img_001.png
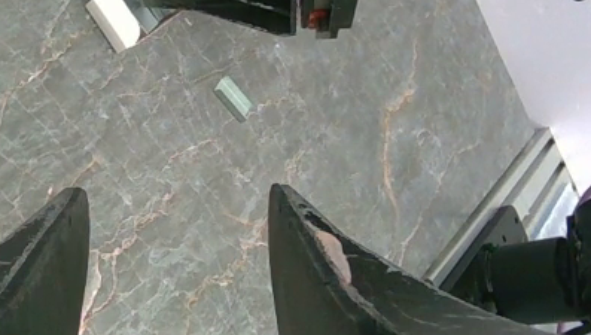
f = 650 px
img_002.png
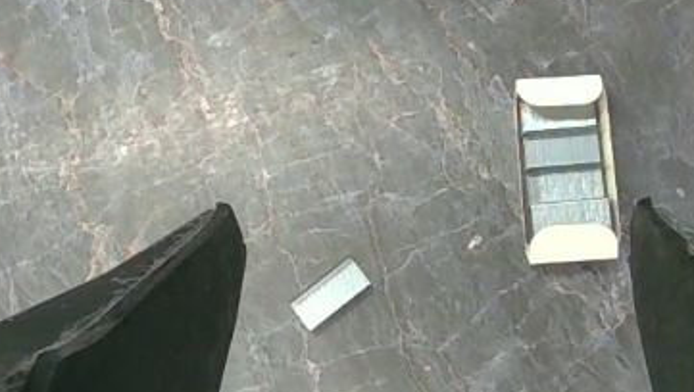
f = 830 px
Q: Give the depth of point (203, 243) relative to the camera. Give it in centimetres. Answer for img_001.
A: Somewhere near 33.2cm.
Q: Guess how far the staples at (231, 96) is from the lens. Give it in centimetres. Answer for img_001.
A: About 37.8cm.
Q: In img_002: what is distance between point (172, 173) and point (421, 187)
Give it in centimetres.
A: Just about 8.9cm.
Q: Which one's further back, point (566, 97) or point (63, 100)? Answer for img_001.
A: I think point (566, 97).
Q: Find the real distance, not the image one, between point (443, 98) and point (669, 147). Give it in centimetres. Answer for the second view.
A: approx 8.3cm
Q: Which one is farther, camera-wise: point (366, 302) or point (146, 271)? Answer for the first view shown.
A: That's point (146, 271).
